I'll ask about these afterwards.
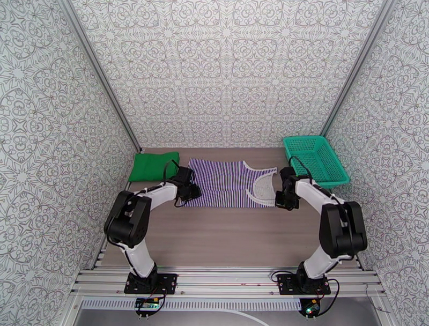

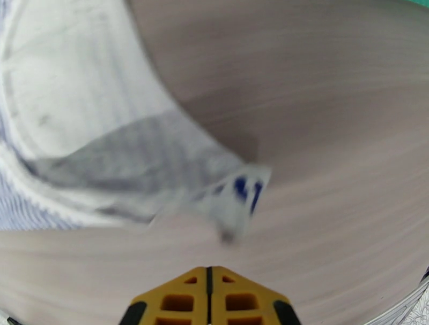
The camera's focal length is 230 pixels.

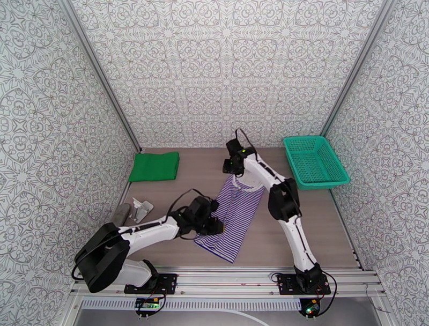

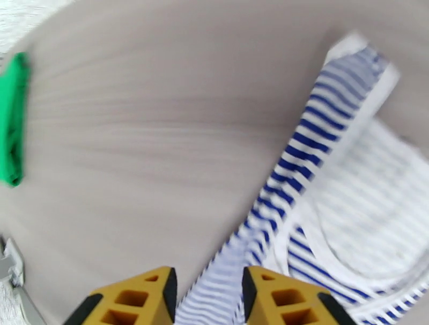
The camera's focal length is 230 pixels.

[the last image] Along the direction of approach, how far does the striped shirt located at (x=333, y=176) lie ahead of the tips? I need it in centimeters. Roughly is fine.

6

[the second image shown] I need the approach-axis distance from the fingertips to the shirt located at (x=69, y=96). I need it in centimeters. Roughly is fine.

5

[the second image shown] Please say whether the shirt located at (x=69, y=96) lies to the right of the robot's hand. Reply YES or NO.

NO.

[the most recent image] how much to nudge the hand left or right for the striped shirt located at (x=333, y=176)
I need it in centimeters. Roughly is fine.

8 to the right

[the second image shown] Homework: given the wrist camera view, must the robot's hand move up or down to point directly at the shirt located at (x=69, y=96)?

up

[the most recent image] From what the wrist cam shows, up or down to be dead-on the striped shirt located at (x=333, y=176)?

up

